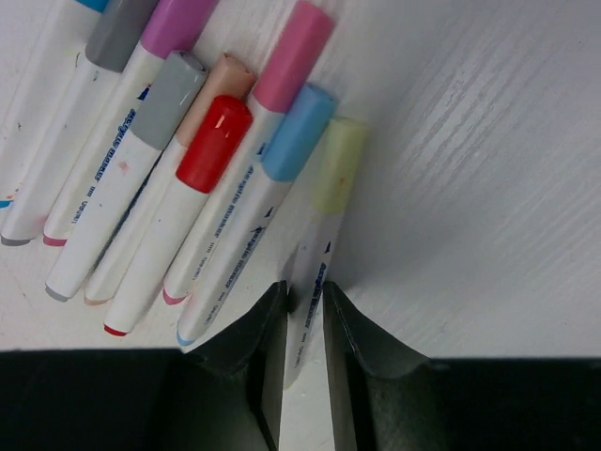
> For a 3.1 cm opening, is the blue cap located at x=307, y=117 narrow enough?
yes
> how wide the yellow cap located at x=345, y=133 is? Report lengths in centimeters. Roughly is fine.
1
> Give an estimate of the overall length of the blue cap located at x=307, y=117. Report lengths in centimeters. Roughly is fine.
3
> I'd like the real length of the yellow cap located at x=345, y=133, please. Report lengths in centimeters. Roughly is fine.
3
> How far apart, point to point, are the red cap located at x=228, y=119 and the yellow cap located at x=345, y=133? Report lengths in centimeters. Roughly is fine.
4
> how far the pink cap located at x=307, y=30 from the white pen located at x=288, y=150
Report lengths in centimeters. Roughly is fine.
3
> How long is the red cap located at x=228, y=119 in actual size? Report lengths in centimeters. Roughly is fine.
3
